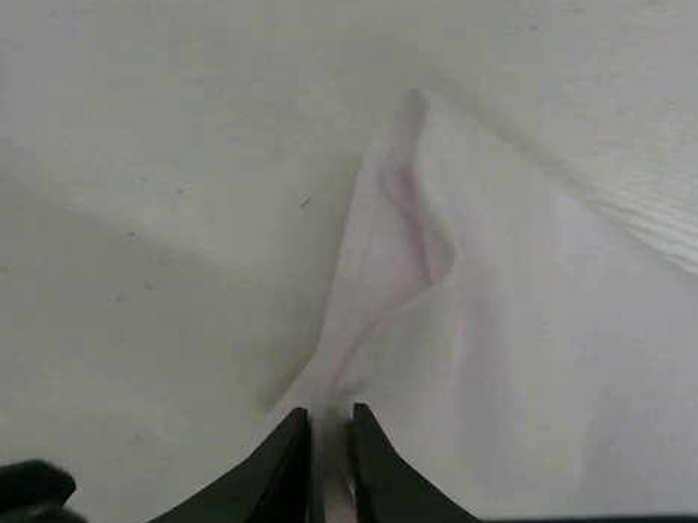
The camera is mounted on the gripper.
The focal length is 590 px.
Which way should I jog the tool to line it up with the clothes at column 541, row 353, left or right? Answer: Right
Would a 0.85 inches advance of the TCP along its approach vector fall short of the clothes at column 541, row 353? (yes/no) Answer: Yes
